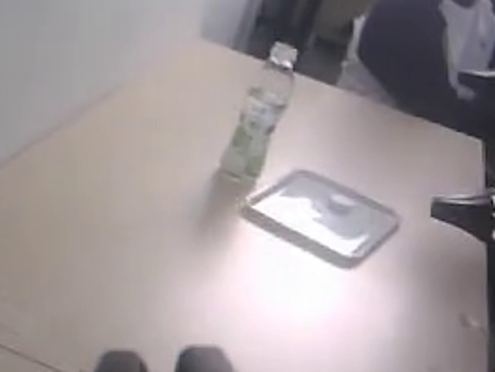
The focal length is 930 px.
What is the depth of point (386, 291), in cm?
120.2
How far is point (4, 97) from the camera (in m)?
1.066
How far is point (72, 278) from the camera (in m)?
1.040
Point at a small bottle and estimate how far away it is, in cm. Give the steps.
Location: (269, 97)
Edge pixels: (237, 176), (288, 46)
Size in the image = sqrt((288 - 237)^2 + (176 - 46)^2) = 140 px
True size: about 20.5 cm
Distance = focal length * true size / size in the image = 930 * 20.5 / 140 = 136.2 cm
